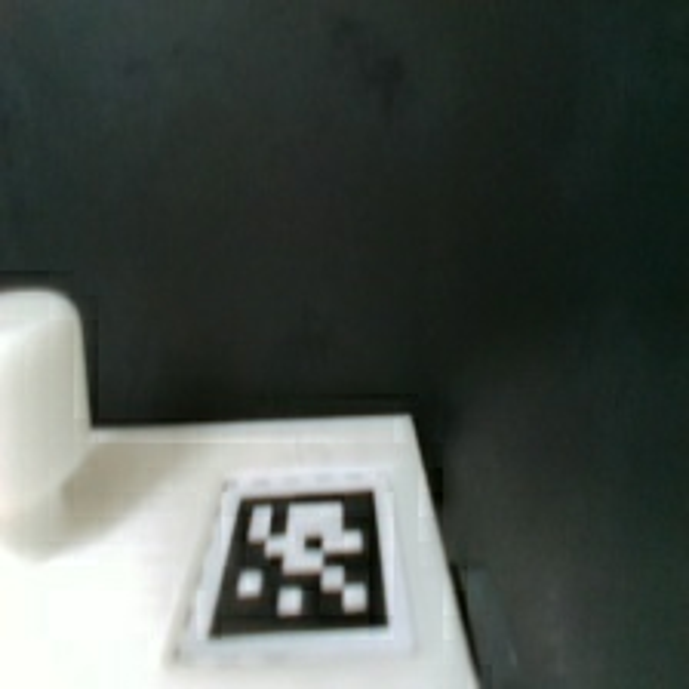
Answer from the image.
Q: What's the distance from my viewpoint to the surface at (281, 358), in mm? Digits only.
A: 92
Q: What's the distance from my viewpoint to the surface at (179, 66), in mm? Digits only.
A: 84
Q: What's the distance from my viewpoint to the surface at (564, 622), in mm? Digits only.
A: 101
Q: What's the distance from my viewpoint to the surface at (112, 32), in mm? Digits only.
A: 83
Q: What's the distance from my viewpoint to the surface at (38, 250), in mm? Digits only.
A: 89
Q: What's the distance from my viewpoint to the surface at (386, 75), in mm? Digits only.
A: 85
